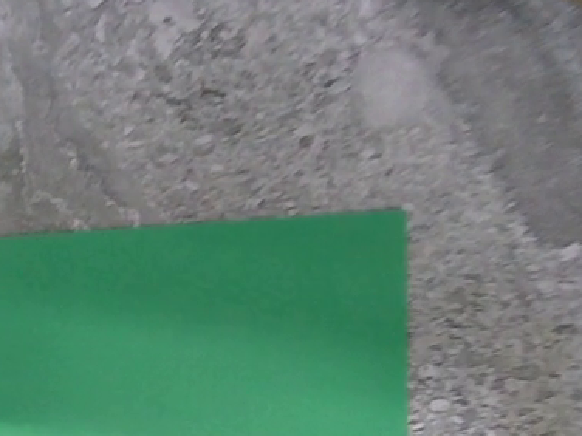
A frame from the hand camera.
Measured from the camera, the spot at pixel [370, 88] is 97 mm away.
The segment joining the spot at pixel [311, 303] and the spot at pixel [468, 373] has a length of 29 mm.
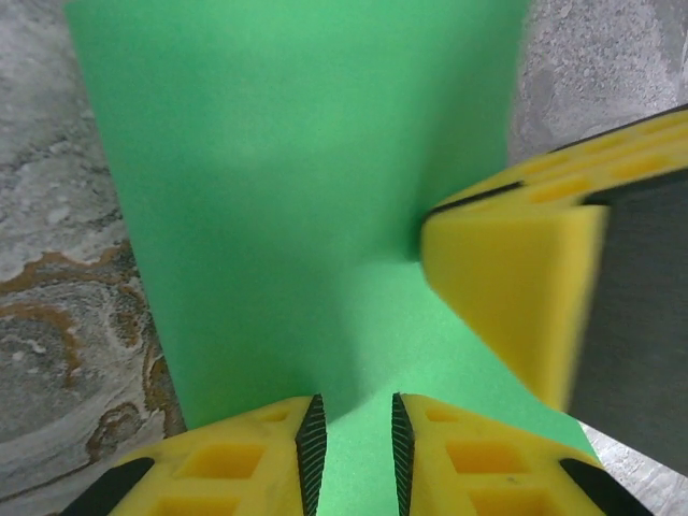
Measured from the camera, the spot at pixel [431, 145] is 95 mm away.
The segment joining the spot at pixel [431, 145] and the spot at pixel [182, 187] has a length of 55 mm.
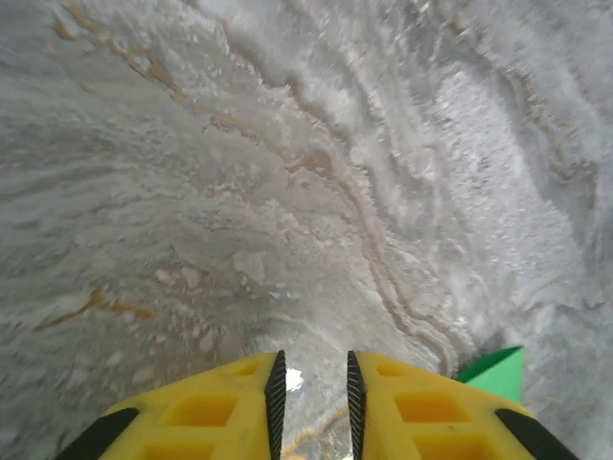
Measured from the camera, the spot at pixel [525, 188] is 178 mm away.
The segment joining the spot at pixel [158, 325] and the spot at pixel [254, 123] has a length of 53 mm.
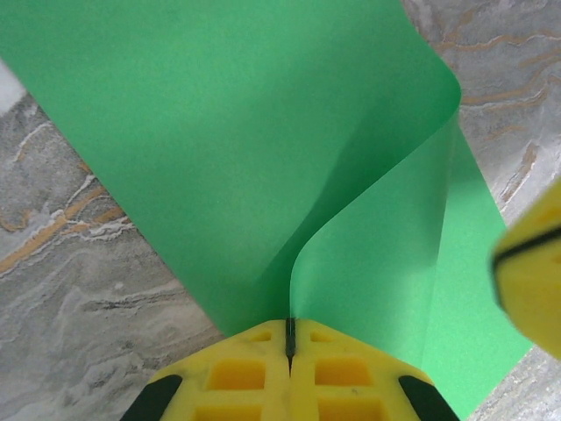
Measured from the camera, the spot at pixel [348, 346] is 73 mm away.
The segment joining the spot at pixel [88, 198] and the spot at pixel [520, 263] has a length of 90 mm.
